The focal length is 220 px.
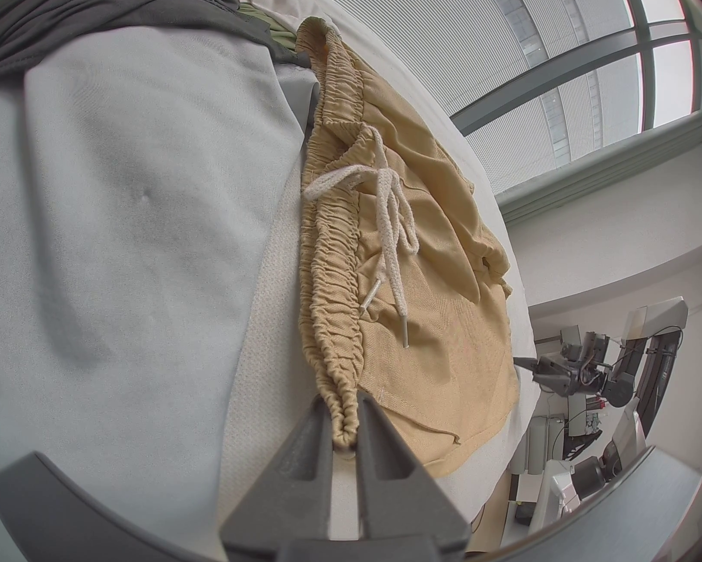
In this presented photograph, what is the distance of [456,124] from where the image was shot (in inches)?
45.13

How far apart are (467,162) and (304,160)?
80.3 cm

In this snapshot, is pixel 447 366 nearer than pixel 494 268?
Yes

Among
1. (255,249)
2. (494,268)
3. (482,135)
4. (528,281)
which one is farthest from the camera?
(528,281)

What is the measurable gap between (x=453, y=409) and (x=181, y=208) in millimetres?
212

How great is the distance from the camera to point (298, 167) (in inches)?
4.85

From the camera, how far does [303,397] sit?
93 millimetres

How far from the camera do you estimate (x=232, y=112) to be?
8.1 cm

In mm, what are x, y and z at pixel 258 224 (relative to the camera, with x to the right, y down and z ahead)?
(-40, -25, 92)

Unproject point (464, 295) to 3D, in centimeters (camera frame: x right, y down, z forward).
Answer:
(12.2, 1.5, 22.7)

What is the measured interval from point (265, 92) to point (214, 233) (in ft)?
0.306

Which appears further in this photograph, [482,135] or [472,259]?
[482,135]

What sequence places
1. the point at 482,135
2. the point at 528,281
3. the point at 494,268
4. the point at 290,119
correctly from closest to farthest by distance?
the point at 290,119 < the point at 494,268 < the point at 482,135 < the point at 528,281

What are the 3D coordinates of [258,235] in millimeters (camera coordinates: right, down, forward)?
(-40, -20, 91)

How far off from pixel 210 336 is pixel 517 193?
2055 millimetres

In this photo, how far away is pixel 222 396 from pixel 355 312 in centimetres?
6.5

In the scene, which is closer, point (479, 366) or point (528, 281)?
point (479, 366)

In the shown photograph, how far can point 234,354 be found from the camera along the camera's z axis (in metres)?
0.074

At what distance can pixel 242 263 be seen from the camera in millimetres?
83

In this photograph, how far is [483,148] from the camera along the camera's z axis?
1.244 meters

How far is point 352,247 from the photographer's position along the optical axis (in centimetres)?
11.5

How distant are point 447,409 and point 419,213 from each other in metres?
0.150

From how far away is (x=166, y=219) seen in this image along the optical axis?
5.8 cm
